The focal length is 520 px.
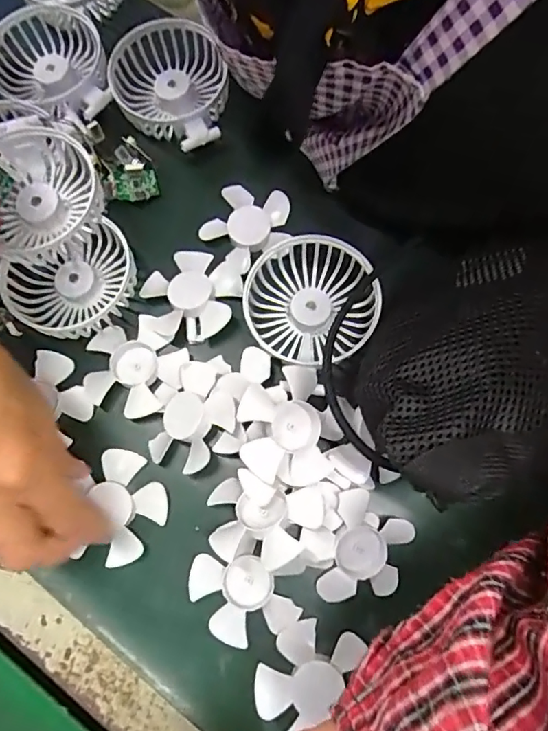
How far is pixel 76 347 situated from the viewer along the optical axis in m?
0.363

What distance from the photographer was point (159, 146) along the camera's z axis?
39.9 centimetres

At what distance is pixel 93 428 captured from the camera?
1.159 ft

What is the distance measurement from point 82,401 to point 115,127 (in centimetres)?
21.0

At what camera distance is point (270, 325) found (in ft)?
1.209

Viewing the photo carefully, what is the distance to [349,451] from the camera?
1.077 ft

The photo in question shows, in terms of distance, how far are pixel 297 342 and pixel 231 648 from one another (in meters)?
0.199

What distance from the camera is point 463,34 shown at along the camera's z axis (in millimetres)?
205

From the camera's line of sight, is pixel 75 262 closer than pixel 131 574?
No

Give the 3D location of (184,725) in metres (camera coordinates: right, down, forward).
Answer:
(-0.054, 0.215, 0.308)

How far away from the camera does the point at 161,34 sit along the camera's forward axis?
0.399 metres

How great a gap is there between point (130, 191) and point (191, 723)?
358 millimetres

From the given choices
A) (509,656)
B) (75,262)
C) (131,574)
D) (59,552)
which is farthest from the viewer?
(75,262)

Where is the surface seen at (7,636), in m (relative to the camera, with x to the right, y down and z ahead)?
(-0.168, 0.170, 0.324)

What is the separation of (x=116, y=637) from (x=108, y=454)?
0.111 m

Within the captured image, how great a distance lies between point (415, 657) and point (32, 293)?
32.7 centimetres

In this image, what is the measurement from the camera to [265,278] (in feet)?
1.220

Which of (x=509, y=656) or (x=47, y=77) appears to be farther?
(x=47, y=77)

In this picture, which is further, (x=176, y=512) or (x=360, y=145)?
(x=176, y=512)

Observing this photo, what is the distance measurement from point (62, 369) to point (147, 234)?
11.6 cm

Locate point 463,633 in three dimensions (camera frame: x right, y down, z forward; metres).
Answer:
(0.068, 0.096, 0.185)

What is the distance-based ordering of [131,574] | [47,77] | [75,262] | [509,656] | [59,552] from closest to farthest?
[509,656] → [59,552] → [131,574] → [75,262] → [47,77]

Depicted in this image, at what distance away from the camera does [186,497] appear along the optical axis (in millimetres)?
345
